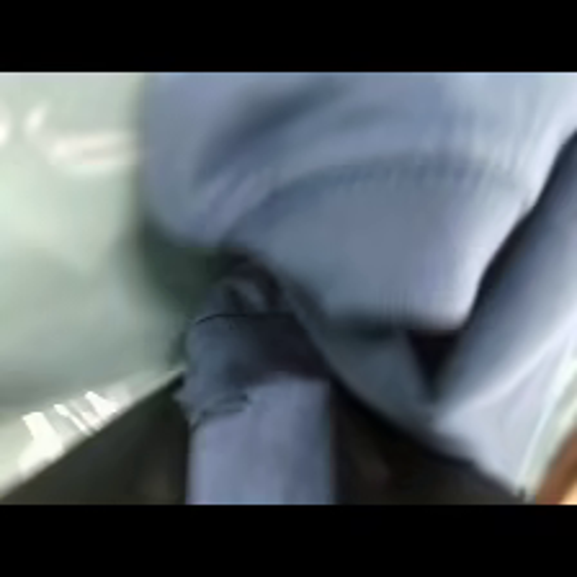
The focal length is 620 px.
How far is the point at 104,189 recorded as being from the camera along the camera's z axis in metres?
0.12

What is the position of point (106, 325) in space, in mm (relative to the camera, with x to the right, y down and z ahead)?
(-37, 6, 143)

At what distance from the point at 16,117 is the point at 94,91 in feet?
0.05

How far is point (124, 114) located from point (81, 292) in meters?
0.04

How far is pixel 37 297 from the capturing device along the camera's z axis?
128 mm

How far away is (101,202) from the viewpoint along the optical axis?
4.97 inches

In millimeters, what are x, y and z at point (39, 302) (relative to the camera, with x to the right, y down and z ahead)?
(-48, 1, 129)

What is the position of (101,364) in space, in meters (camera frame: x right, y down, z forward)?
(-0.040, 0.016, 0.148)

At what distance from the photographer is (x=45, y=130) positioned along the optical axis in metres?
0.11

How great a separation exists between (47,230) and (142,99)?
0.105ft

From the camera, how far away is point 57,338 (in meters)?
0.14

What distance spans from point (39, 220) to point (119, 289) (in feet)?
0.09

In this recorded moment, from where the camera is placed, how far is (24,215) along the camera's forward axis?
11.7 centimetres

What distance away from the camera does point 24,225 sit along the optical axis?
11.8cm

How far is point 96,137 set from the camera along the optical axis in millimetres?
119

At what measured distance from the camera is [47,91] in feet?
0.36
